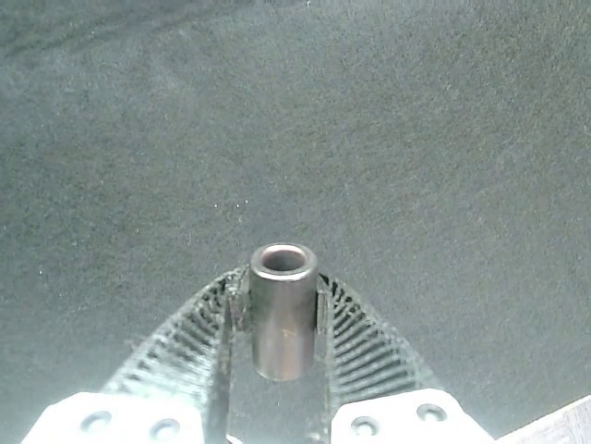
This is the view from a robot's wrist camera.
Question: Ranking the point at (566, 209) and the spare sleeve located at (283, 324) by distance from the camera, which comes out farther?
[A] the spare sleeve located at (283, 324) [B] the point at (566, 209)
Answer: [B] the point at (566, 209)

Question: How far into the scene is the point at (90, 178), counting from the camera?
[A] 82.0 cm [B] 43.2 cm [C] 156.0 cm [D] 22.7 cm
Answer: [D] 22.7 cm

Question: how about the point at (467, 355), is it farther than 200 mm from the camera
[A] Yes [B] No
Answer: [A] Yes

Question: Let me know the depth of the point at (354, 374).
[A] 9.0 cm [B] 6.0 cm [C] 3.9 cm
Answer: [A] 9.0 cm

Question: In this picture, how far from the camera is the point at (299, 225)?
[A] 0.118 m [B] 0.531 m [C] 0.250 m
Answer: [C] 0.250 m

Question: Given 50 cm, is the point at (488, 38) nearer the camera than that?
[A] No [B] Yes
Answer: [B] Yes

